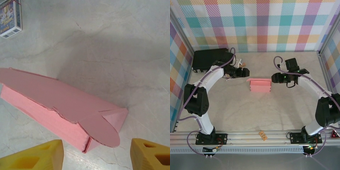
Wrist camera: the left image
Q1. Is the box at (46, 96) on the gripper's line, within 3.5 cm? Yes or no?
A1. no

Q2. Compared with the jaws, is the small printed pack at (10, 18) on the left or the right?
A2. left

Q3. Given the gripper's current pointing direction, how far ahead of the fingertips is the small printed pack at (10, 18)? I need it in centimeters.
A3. approximately 32.2 cm

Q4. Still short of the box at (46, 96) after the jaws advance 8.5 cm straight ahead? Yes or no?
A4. no

